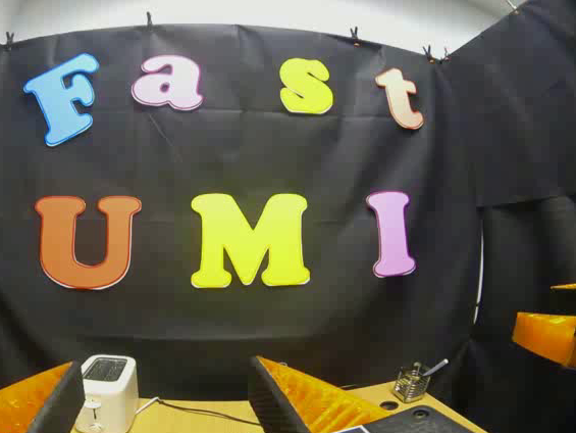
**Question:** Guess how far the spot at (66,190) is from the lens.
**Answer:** 73.2 centimeters

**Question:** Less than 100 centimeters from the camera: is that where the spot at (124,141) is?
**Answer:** yep

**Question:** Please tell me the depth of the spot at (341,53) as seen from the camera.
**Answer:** 111.9 centimeters

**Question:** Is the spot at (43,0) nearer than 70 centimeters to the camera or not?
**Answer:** nope

